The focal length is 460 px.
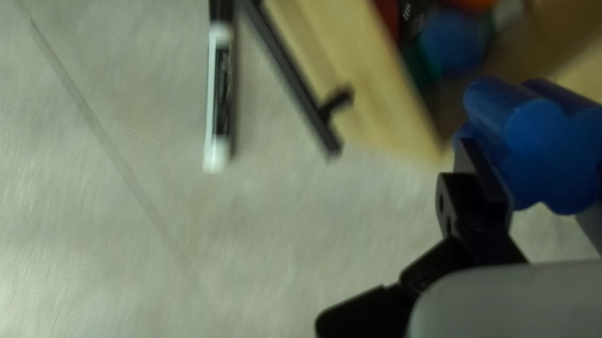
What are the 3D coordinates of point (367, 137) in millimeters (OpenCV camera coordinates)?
(43, -21, 298)

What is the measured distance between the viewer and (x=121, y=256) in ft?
1.121

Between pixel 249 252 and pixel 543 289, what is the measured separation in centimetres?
30.6

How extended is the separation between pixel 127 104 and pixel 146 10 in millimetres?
64

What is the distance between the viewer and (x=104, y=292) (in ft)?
1.125

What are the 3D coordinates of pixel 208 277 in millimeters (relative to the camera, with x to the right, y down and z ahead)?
(-69, 82, 361)

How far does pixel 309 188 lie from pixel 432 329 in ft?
0.978

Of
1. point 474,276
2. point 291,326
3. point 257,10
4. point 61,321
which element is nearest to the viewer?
point 474,276

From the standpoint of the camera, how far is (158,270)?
1.148ft

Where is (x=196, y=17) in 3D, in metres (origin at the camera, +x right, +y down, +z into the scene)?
(-0.071, -0.105, 0.327)

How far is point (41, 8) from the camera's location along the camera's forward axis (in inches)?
11.98

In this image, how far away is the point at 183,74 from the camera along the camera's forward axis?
1.089 feet

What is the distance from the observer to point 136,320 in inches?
13.86

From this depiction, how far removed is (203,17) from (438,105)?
17.4 centimetres

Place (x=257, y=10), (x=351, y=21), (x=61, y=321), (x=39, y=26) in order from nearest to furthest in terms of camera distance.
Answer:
1. (x=351, y=21)
2. (x=257, y=10)
3. (x=39, y=26)
4. (x=61, y=321)

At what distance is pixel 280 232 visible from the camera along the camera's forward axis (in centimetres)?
37.0

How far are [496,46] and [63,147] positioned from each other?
303 mm

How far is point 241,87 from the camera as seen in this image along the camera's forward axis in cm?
34.3

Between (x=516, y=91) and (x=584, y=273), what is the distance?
0.276ft

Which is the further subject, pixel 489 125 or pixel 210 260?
pixel 210 260

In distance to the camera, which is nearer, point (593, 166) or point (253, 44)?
point (593, 166)

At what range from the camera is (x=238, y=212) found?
35.8 centimetres

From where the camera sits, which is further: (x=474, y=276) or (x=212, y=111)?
(x=212, y=111)
